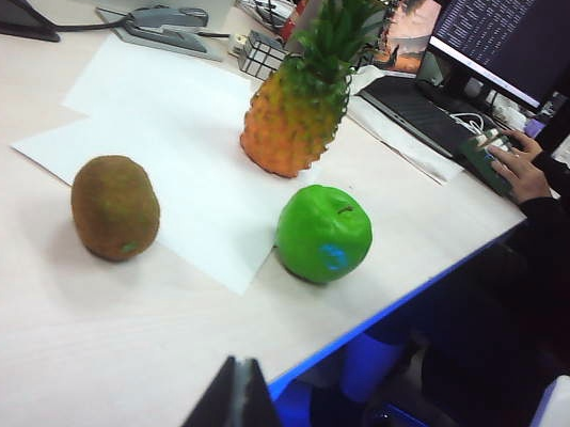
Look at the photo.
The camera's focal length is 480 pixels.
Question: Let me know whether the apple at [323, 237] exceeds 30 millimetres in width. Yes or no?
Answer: yes

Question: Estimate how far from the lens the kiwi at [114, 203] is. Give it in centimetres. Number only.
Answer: 30.1

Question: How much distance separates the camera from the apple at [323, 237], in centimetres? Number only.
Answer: 37.8

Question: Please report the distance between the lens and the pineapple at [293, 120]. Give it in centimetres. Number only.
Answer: 50.4

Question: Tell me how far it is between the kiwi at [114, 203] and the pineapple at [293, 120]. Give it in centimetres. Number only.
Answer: 24.3

